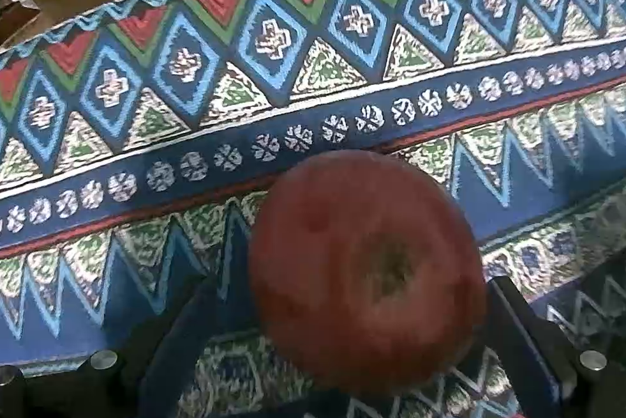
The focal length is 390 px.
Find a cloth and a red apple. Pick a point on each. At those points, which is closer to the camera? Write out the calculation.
Cloth: pixel (39, 204), depth ≈ 12.5 cm
Red apple: pixel (365, 262), depth ≈ 8.7 cm
Depths: 8.7 < 12.5
Closer: red apple
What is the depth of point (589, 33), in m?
0.18
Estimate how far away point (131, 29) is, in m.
0.14
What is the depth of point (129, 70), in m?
0.14
